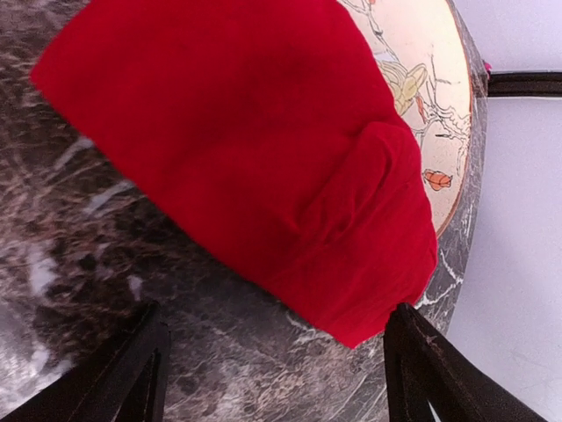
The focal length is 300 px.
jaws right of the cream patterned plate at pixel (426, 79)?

No

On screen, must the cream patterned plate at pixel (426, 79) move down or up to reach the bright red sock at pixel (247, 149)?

Down

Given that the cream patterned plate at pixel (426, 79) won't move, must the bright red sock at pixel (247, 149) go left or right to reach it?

Right

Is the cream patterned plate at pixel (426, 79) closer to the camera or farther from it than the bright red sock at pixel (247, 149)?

Farther

